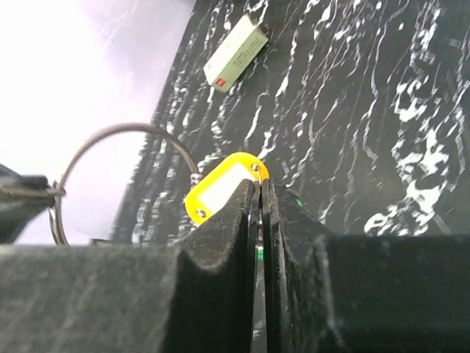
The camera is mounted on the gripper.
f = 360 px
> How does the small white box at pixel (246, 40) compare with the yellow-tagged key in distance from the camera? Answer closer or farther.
farther
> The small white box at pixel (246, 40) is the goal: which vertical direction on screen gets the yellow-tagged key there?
up
